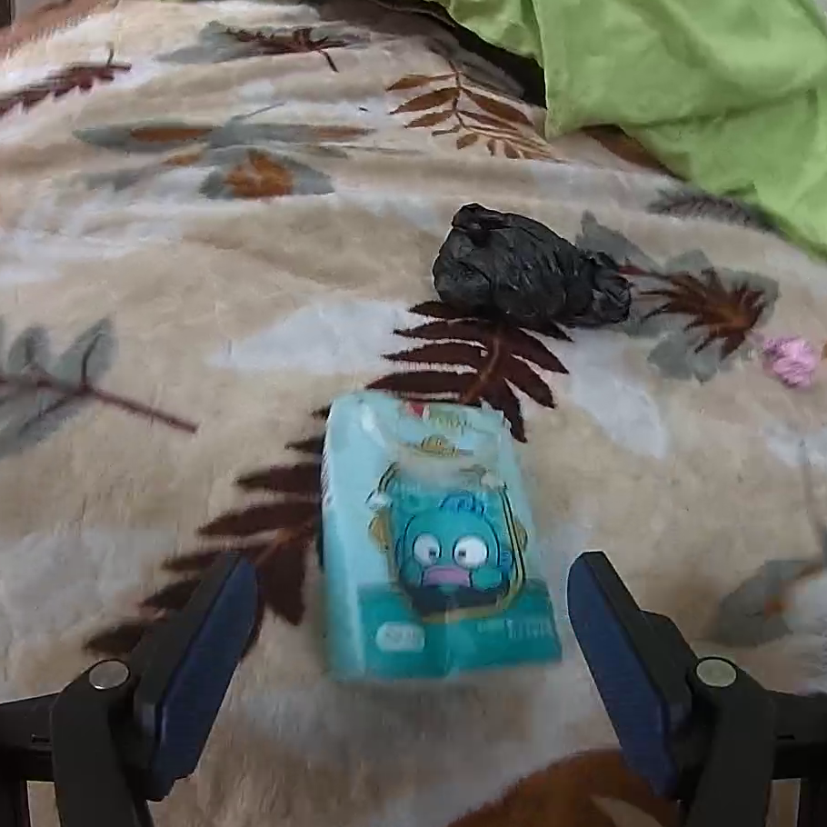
- Tell me the width of the teal packet located at (x=433, y=578) in the real world.
- 2.0 in
- Estimate the distance that separates the leaf-patterned bedspread located at (x=29, y=361) and the teal packet located at (x=433, y=578).
- 5.6 in
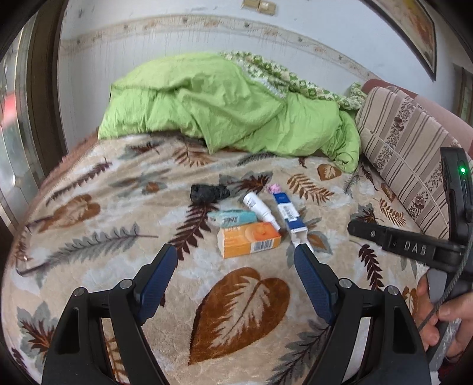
- Tell me the width of the orange cardboard medicine box located at (x=245, y=240) in the real world.
- 2.0 in
- Estimate the distance that separates the leaf-patterned blanket located at (x=240, y=320) and the orange cardboard medicine box located at (x=245, y=240).
- 5.1 in
